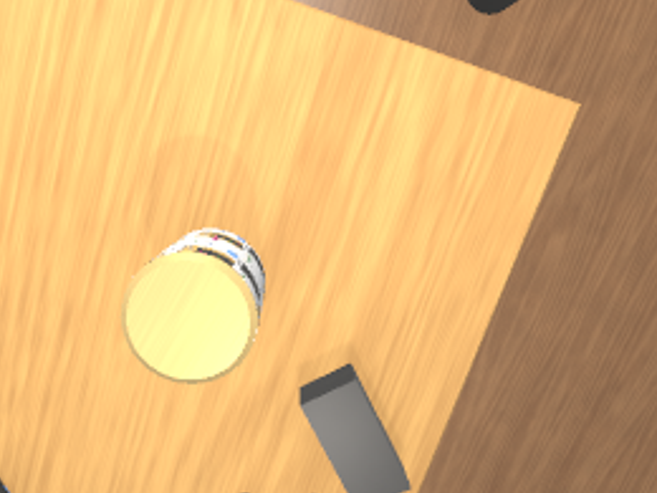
The can seen at x=195, y=307 lies at roughly 32.1 cm from the camera.
The camera sees the spot at pixel x=301, y=140 at a depth of 42.1 cm.
When the spot at pixel x=521, y=357 and the block seen at x=355, y=438 are compared by camera distance, the farther is the spot at pixel x=521, y=357.
Depth-wise, of the spot at pixel x=579, y=218 and the spot at pixel x=29, y=97, the nearer is the spot at pixel x=29, y=97.
Relative to the camera, the spot at pixel x=261, y=200 sits at a depth of 42.5 cm.
